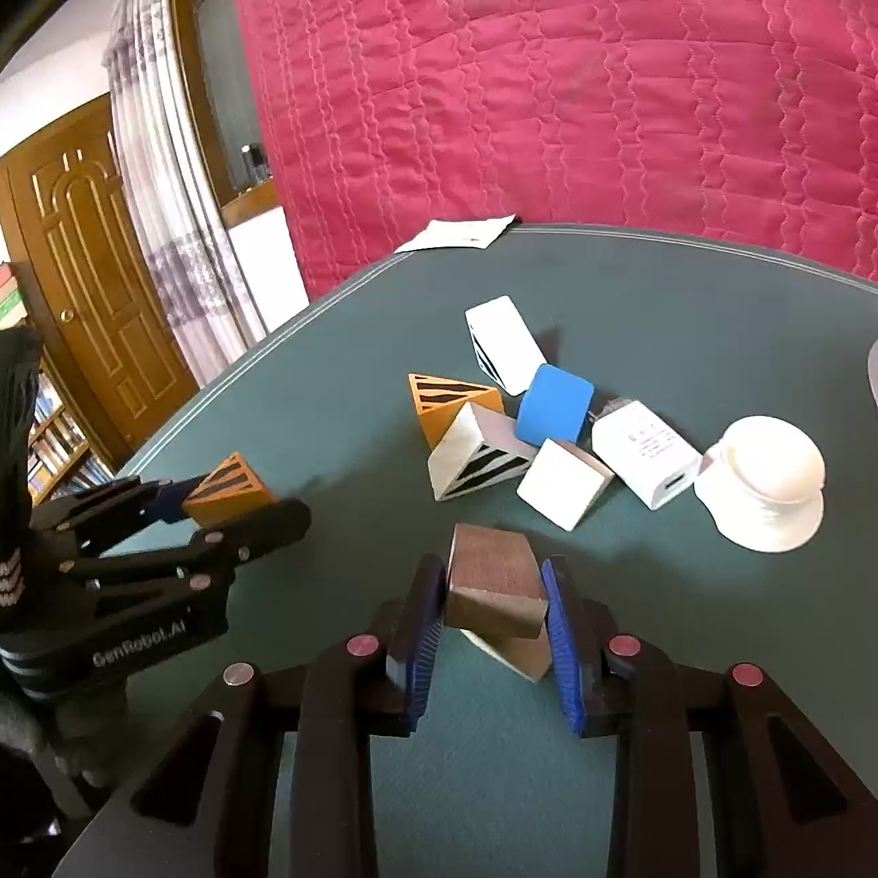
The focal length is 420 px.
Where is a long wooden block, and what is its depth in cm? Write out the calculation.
Pixel: (438, 398)
Edge pixels: (416, 413), (483, 385)
Size in pixels = sqrt((483 - 416)^2 + (413 - 385)^2) = 73 px
Actual size ≈ 3.5 cm
Distance from the camera = focal length * actual size / size in pixels = 420 * 3.5 / 73 = 20.1 cm
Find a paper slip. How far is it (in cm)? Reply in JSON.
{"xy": [442, 233], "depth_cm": 51.4}
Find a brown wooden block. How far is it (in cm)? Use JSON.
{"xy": [494, 580], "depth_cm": 10.7}
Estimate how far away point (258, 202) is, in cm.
119.8
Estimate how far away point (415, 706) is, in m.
0.069
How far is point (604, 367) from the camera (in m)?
0.244
